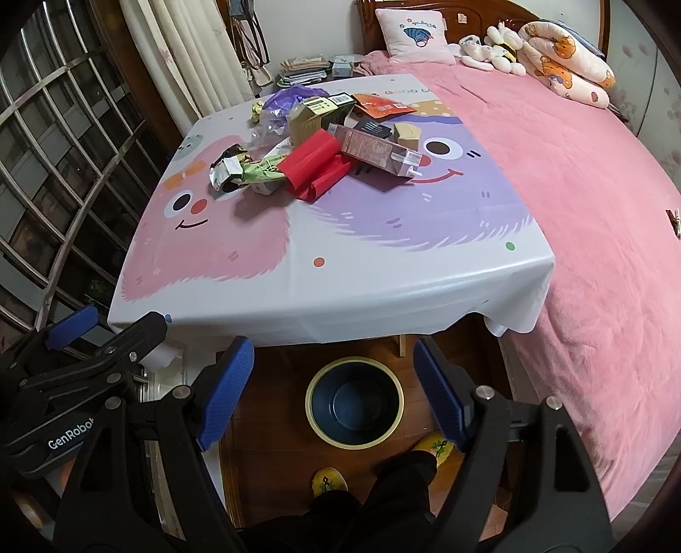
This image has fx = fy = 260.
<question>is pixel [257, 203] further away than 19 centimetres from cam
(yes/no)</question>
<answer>Yes.</answer>
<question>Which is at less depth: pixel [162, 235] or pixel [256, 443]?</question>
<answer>Pixel [162, 235].</answer>
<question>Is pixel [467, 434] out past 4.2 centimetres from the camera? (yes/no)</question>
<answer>Yes.</answer>
